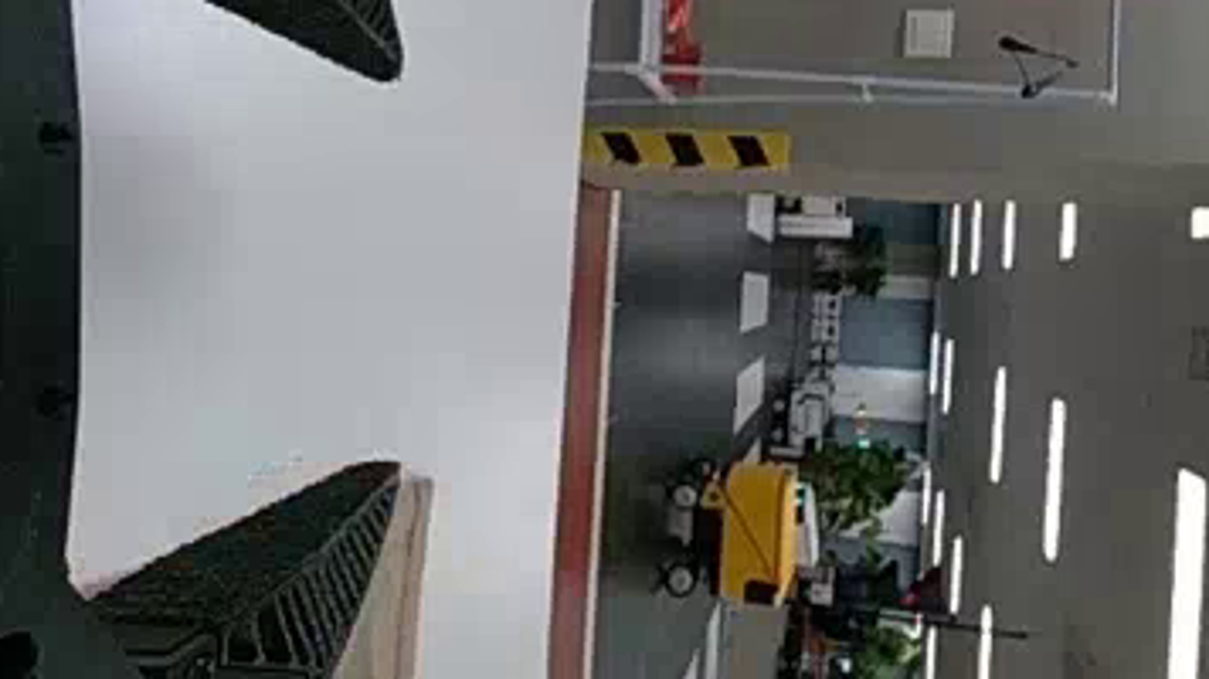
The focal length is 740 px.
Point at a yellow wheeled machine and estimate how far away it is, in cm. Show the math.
Pixel: (738, 500)
Edge pixels: (727, 598), (738, 466)
Size in the image = √((738 − 727)² + (598 − 466)²) = 132 px
Real size ≈ 74.2 cm
Distance = focal length × real size ÷ size in the image = 740 × 74.2 ÷ 132 = 416.0 cm
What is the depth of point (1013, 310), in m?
8.15
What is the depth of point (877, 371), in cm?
1333.9
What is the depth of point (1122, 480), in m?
4.61
